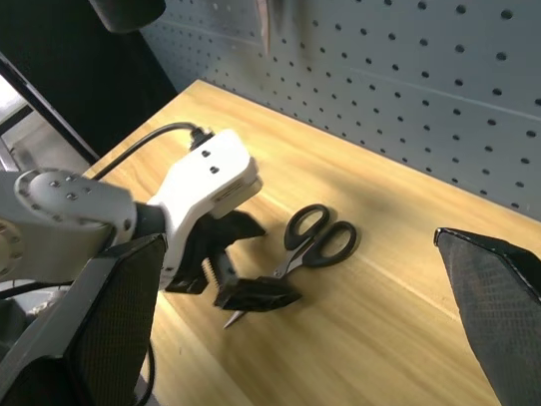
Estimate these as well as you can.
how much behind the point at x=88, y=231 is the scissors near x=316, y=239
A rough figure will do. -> ~12 centimetres
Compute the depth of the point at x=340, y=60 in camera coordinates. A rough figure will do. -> ~32 centimetres
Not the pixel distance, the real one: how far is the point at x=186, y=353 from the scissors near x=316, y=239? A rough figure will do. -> ~15 centimetres
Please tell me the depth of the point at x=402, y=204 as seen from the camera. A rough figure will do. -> ~34 centimetres
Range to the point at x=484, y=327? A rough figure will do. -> ~8 centimetres
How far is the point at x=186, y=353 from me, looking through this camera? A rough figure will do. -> ~32 centimetres
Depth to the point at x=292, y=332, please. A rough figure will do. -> ~30 centimetres
